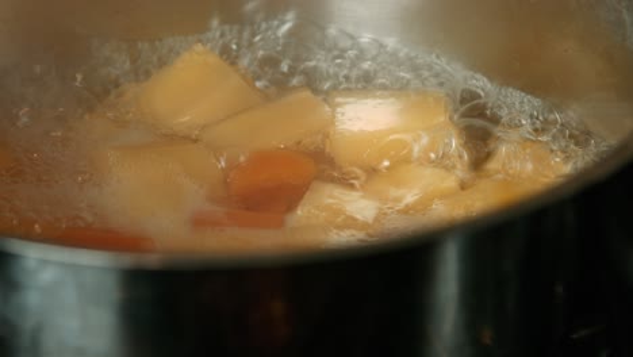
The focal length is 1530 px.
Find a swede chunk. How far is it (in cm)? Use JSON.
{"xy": [195, 93], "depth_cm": 48.0}
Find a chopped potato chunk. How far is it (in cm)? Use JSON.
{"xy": [272, 123], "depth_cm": 46.6}
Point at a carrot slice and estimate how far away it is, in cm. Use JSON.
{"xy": [237, 219], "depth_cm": 41.2}
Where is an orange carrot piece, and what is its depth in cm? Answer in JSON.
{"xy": [103, 240], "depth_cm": 38.9}
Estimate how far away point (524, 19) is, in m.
0.494
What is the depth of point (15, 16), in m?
0.500
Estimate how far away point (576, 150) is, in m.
0.468
